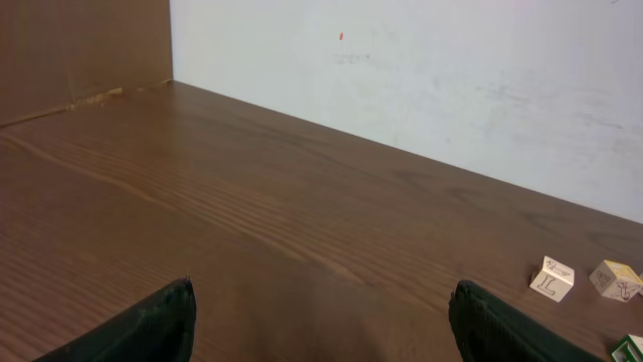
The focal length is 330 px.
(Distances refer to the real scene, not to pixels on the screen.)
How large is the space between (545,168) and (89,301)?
63.5 cm

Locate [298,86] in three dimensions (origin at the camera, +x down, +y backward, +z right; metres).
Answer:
(-0.179, -0.617, -0.049)

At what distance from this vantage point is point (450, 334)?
28.9cm

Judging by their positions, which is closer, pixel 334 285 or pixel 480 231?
pixel 334 285

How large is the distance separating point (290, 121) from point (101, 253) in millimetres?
402

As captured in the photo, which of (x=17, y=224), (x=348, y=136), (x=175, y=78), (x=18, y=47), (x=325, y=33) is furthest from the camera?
(x=175, y=78)

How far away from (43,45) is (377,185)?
0.512 metres

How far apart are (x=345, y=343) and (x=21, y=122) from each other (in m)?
0.529

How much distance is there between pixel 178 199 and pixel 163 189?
2.8 centimetres

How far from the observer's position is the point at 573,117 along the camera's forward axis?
0.498 metres

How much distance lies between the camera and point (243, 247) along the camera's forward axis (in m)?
0.332

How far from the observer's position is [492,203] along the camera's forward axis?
50.2 centimetres

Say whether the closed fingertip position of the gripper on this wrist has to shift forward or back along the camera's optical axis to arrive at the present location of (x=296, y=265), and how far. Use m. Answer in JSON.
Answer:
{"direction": "forward", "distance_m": 0.229}

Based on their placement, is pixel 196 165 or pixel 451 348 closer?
pixel 451 348

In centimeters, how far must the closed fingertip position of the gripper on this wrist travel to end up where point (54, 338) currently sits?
24.2

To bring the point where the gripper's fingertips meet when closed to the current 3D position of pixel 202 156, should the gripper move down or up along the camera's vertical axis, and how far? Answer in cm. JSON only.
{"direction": "up", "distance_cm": 7.0}

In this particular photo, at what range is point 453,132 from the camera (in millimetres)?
565

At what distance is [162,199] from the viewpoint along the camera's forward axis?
371mm

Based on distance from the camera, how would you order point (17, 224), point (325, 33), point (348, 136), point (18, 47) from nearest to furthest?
1. point (17, 224)
2. point (18, 47)
3. point (325, 33)
4. point (348, 136)

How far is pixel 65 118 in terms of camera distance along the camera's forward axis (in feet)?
1.599

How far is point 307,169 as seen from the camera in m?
0.487

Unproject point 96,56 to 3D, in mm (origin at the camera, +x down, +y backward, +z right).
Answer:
(-204, -528, -373)

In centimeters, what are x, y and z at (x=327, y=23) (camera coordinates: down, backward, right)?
(-26.9, -55.3, 0.4)

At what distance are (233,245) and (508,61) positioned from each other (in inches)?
18.81

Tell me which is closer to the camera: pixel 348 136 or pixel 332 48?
pixel 332 48

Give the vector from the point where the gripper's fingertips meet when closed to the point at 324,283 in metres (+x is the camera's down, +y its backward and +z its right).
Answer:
(0.063, -0.217, 0.000)

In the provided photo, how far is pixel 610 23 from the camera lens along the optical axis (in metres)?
0.440
